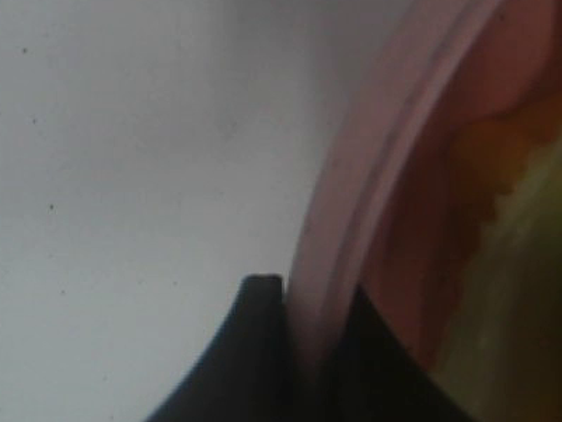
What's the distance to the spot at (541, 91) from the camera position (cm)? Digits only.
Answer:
12.3
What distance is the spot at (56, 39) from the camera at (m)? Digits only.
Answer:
0.189
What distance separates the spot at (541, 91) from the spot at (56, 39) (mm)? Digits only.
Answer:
129
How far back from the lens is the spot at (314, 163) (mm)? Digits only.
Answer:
229
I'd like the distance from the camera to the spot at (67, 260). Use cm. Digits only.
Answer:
21.0
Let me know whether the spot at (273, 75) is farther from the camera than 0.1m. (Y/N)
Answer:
Y
